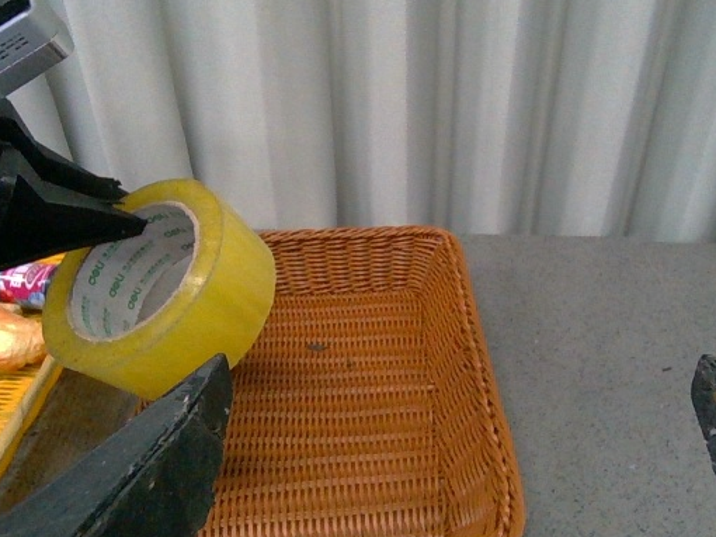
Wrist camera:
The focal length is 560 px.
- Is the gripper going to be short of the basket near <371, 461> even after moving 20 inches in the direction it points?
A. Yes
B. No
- B
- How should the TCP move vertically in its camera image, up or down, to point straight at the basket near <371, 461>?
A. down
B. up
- A
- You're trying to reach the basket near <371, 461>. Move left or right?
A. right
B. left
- B
